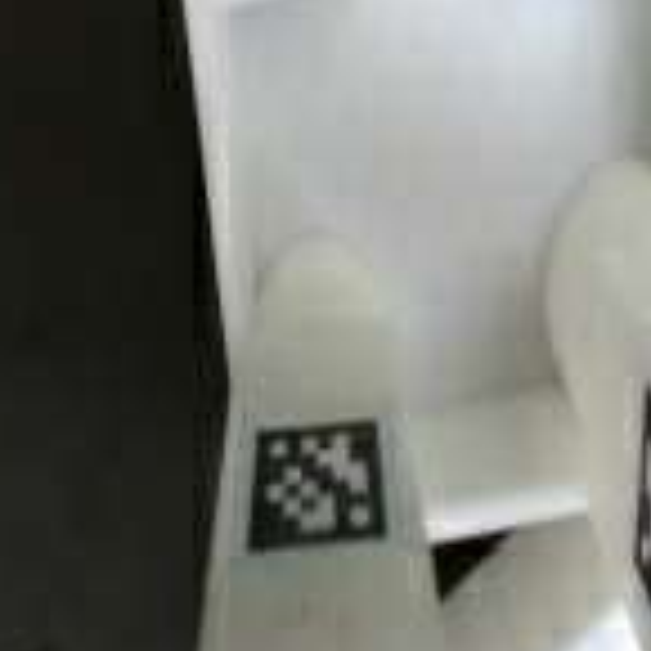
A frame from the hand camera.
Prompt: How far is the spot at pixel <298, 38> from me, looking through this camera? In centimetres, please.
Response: Its depth is about 15.0cm.

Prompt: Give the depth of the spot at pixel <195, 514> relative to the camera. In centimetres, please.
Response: That's 17.8cm.

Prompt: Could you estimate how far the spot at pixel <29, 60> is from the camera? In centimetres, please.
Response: Maybe 15.2cm.

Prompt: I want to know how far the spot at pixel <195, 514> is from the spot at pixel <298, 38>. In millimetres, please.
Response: I get 73mm.

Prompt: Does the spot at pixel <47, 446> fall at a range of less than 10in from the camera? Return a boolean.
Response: True

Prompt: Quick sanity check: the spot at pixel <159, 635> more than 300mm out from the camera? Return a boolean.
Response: False

